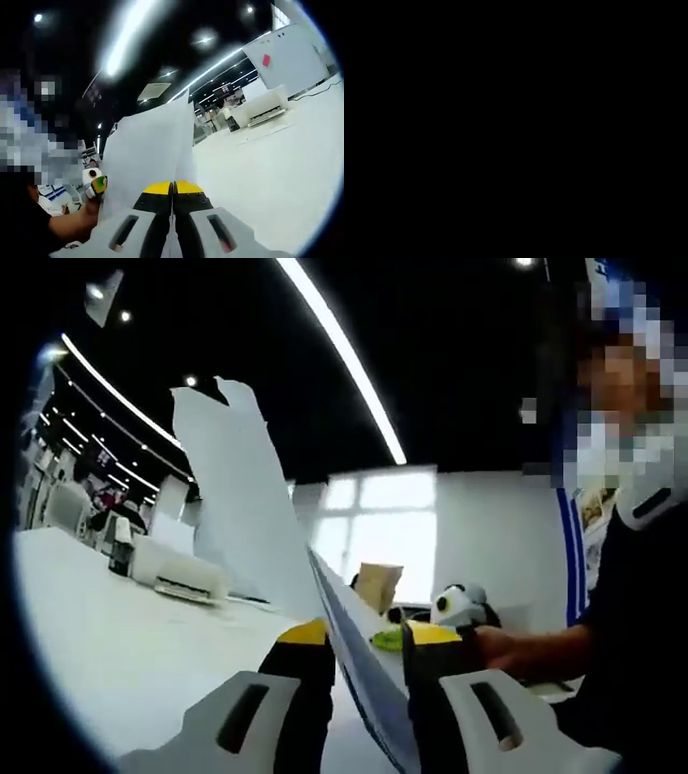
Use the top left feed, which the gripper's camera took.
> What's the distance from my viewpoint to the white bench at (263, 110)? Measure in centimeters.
Approximately 54.2 cm.
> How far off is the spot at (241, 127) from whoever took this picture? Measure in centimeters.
It's 67.3 cm away.
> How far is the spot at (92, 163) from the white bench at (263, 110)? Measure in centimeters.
Close to 412.6 cm.
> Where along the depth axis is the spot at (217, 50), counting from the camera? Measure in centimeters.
It's 278.7 cm away.
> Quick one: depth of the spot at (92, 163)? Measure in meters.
It's 2.887 m away.
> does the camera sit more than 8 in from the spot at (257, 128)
Yes.
